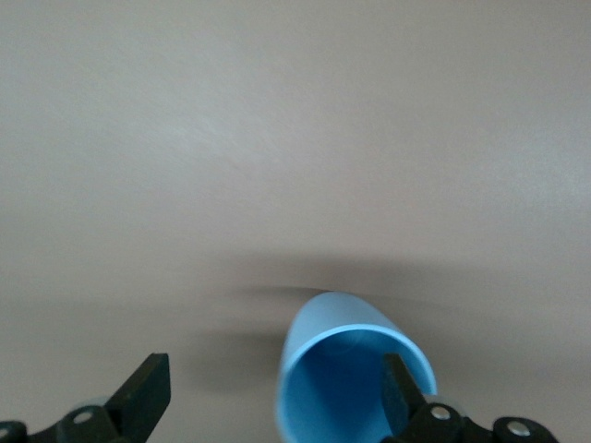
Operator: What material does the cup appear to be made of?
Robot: Smooth plastic, apparently
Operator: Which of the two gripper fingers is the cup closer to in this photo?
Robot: The cup is next to the gripper finger on the right, which overlaps its opening in the view.
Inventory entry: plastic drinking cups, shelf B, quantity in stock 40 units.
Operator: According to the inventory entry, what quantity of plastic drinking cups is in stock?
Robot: The inventory entry lists 40 units in stock.
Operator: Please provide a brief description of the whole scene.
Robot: A light blue cup is seen against a plain, pale surface with its open end facing the camera. Two dark gripper fingers enter from the lower left and lower right, and the one on the right overlaps the cup's opening. Soft shadows fall on the surface around the cup.
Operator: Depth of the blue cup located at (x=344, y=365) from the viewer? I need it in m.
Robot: 0.264
